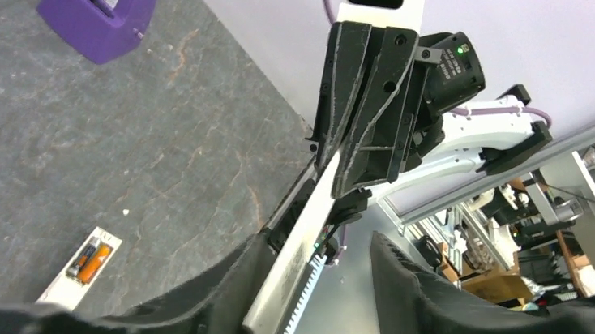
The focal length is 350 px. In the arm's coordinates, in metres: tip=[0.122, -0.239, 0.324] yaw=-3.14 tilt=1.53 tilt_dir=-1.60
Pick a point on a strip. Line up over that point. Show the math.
Strip: at (297, 259)
Going straight down, the gripper lands at: (313, 242)
Gap right in the picture ≈ -0.009 m
Gap up in the picture ≈ -0.011 m
Picture right, in the arm's axes = (cos(yaw), sin(yaw)) = (cos(-3.14), sin(-3.14)) = (-1.000, -0.002)
Picture up, in the arm's axes = (-sin(yaw), cos(yaw)) = (0.002, -1.000)
Move = gap right · picture right + gap up · picture up = -0.009 · (-1.000, -0.002) + (-0.011) · (0.002, -1.000) = (0.009, 0.011) m
Target = tip + move = (0.122, -0.239) + (0.009, 0.011) = (0.131, -0.228) m
Distance to move = √(0.009² + 0.011²) = 0.014 m
Lined up to begin with (within 0.02 m)? 0.014 < 0.02, so yes
